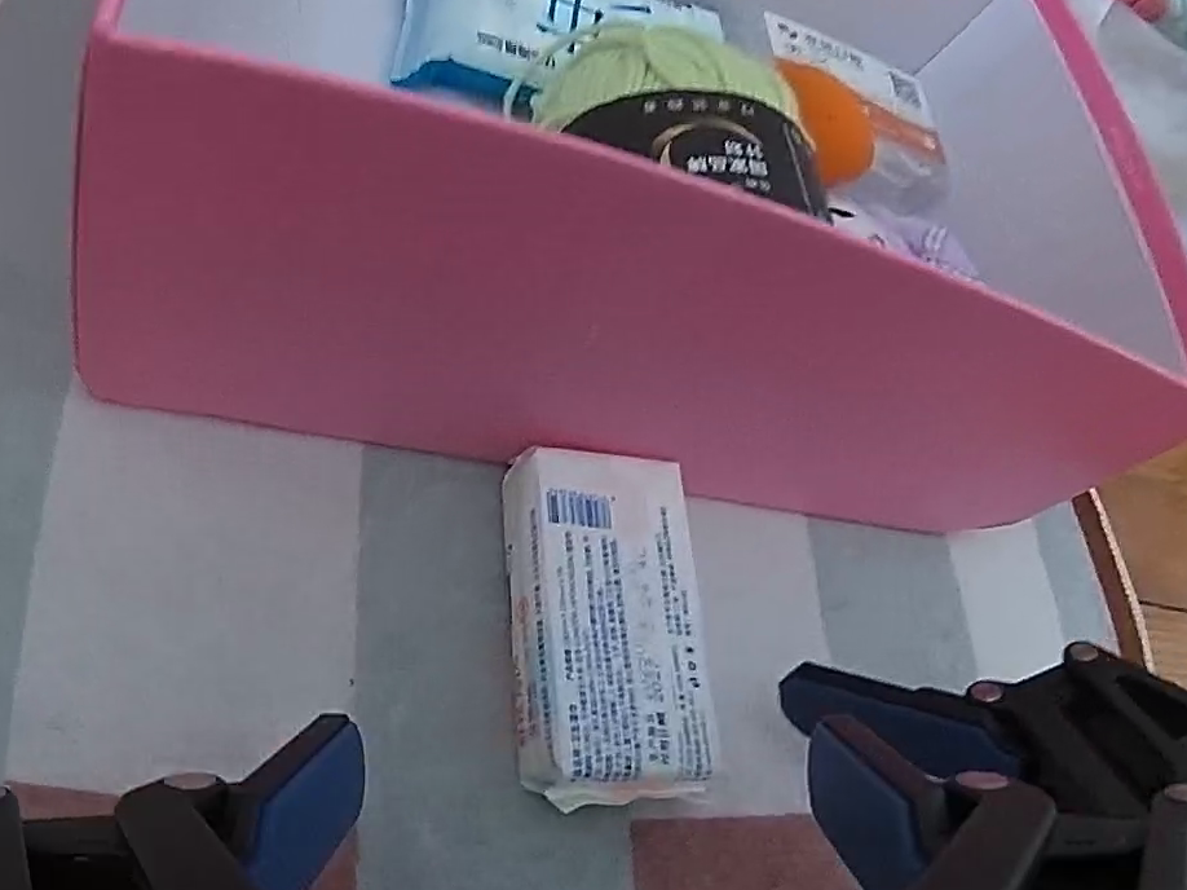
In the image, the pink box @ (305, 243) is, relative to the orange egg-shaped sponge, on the left.
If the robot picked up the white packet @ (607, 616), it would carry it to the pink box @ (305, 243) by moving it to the left in the frame.
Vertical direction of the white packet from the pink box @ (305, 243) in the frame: down
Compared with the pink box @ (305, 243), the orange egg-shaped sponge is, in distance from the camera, farther.
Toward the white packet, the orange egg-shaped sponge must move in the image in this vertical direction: down.
